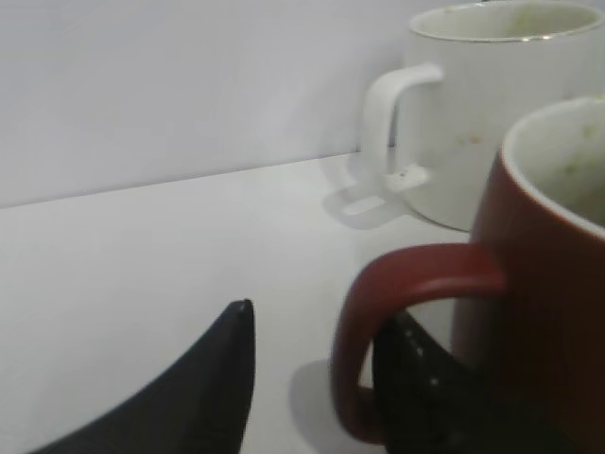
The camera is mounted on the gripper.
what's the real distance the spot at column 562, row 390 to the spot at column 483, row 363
1.0 inches
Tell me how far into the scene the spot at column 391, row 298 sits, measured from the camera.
3.9 inches
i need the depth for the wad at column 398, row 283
Not in this picture
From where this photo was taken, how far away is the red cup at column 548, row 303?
3.4 inches
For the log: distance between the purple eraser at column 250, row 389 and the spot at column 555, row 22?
Can't see any purple eraser
